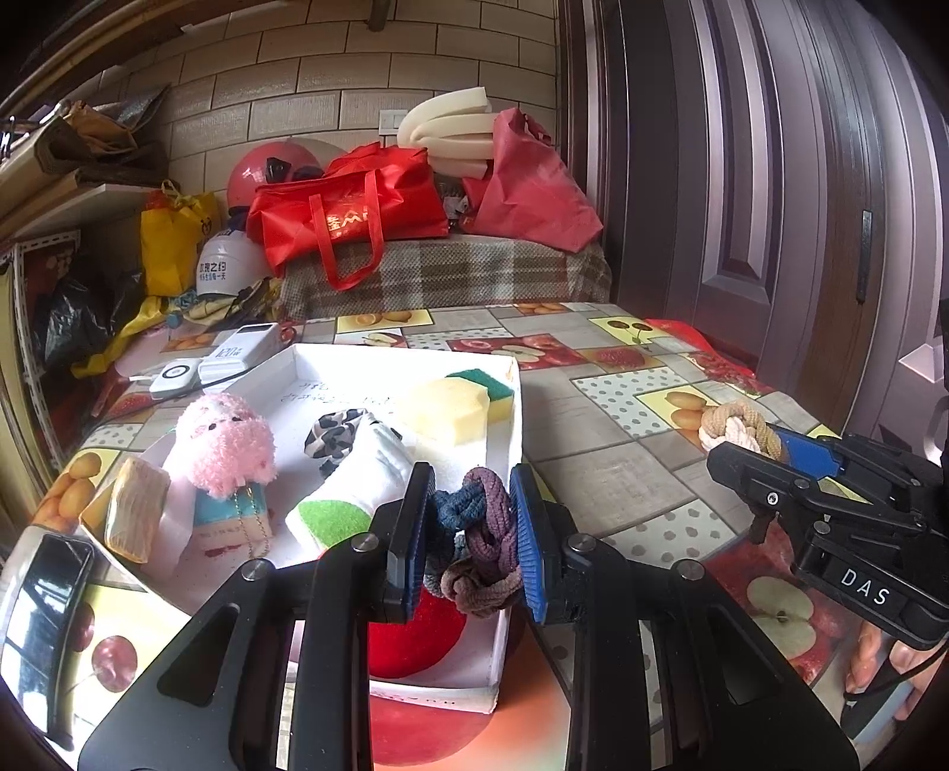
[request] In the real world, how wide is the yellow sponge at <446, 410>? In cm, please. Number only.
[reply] 6.4
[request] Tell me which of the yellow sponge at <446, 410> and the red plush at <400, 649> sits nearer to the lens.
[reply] red plush
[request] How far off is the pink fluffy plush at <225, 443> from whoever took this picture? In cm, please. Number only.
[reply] 16.2
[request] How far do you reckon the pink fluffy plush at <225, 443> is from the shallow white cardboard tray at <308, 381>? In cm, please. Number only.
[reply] 22.3
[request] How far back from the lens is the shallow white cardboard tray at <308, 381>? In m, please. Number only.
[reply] 0.377
